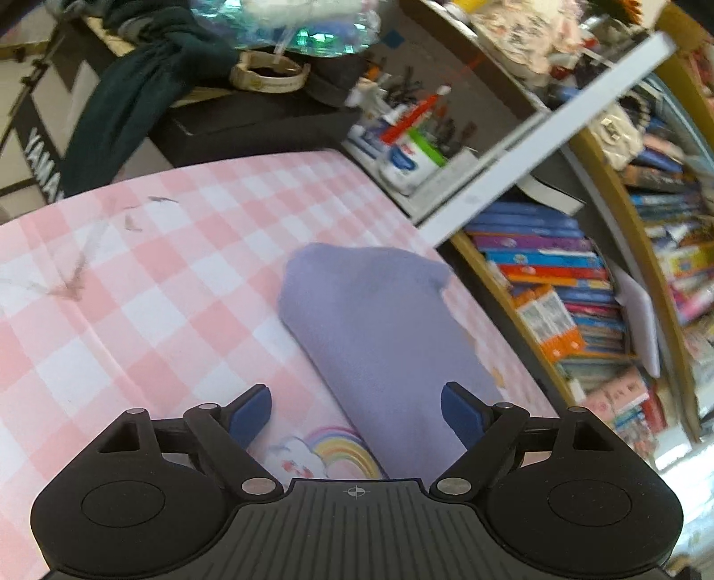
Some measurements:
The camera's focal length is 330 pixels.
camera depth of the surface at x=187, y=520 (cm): 4.6
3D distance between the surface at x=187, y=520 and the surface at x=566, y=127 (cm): 55.5
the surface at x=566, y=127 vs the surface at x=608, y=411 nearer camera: surface at x=566, y=127
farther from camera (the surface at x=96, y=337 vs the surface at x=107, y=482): surface at x=96, y=337
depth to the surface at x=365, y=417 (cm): 17.6
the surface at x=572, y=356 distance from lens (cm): 60.1
